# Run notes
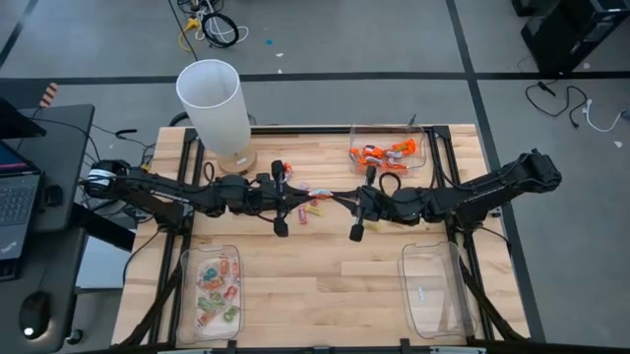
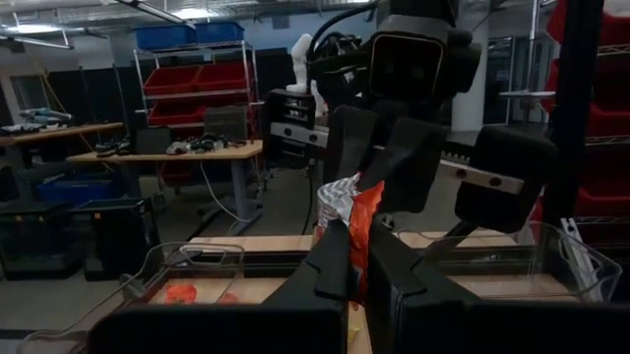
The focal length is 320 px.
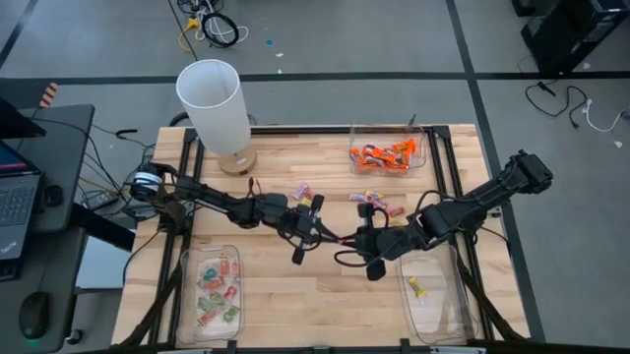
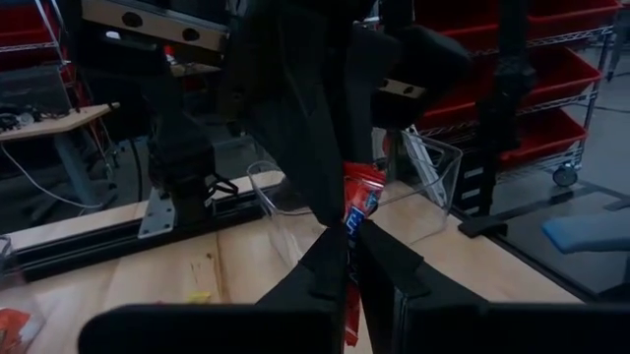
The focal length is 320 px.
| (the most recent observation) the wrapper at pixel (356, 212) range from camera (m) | 0.10 |
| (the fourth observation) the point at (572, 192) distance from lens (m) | 2.00 |
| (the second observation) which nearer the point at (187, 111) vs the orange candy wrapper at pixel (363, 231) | orange candy wrapper at pixel (363, 231) |
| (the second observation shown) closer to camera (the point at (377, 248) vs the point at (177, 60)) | point at (377, 248) |
